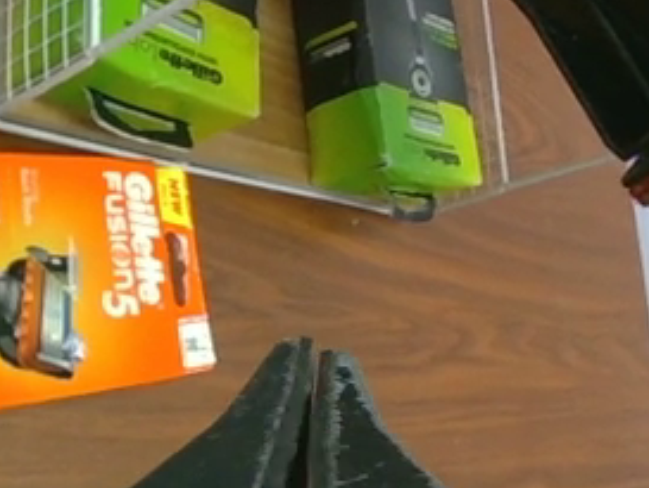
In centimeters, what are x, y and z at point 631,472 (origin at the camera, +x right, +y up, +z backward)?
(26.4, -19.6, -79.0)

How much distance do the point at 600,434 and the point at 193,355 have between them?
17.72 inches

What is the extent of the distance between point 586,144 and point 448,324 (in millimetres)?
325

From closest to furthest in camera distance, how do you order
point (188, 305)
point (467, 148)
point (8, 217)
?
1. point (8, 217)
2. point (188, 305)
3. point (467, 148)

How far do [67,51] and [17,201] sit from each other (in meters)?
0.06

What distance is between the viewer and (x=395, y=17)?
530 mm

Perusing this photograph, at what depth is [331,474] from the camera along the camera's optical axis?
0.301ft

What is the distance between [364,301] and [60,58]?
0.26 metres

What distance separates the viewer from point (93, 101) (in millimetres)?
378

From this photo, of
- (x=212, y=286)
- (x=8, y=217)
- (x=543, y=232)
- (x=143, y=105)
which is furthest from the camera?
(x=543, y=232)

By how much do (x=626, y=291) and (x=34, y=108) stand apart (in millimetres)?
629

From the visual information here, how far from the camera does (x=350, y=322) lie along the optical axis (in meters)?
0.55

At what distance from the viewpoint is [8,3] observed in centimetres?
38.9

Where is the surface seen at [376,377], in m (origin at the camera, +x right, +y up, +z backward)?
(0.032, -0.079, -0.555)

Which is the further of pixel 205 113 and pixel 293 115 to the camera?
pixel 293 115

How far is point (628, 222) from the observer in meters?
0.90

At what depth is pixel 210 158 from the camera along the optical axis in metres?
0.47

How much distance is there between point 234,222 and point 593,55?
25.5 cm

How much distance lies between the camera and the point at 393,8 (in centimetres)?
53.0

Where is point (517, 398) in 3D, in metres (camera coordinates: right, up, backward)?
(0.140, -0.112, -0.671)

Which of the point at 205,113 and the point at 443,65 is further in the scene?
the point at 443,65

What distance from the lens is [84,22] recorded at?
349 mm

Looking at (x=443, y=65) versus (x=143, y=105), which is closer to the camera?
(x=143, y=105)
